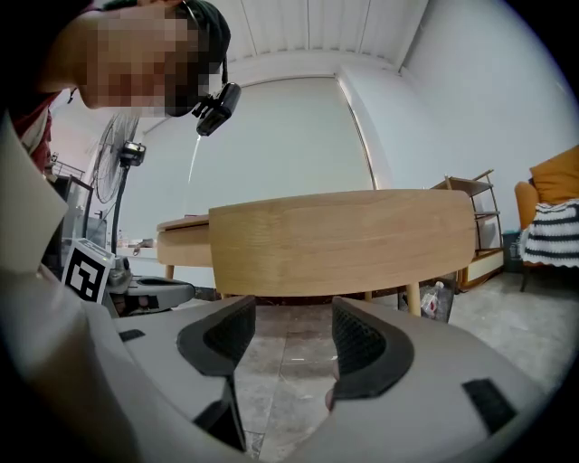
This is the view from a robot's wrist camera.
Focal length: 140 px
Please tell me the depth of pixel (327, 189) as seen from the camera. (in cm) From where the picture was taken, pixel (327, 189) is about 105.1 centimetres away.
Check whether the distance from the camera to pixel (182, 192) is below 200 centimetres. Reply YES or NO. YES
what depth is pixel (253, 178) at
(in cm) Pixel (253, 178) has a depth from the camera of 110.0 centimetres.
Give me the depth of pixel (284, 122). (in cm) The camera sees pixel (284, 122) at a depth of 115.7 centimetres.
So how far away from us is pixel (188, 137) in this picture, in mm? The camera is separated from pixel (188, 137) by 1255 millimetres.
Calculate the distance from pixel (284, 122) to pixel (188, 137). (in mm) A string stretched from pixel (284, 122) to pixel (188, 137) would measure 1232 millimetres.
